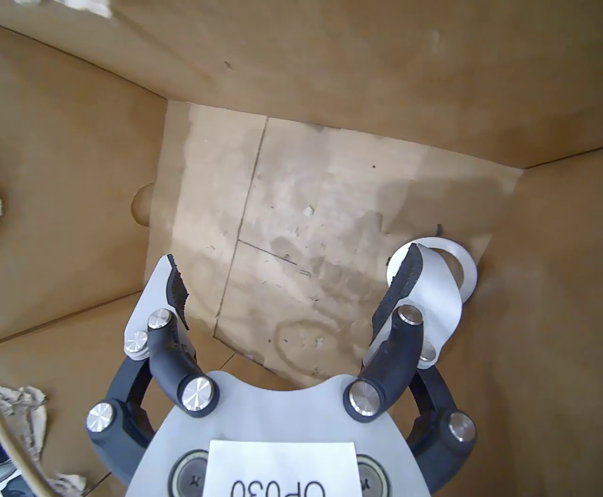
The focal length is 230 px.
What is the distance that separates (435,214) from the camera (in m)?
0.154

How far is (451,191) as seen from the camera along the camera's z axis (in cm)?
14.8

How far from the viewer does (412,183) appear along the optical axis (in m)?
0.158
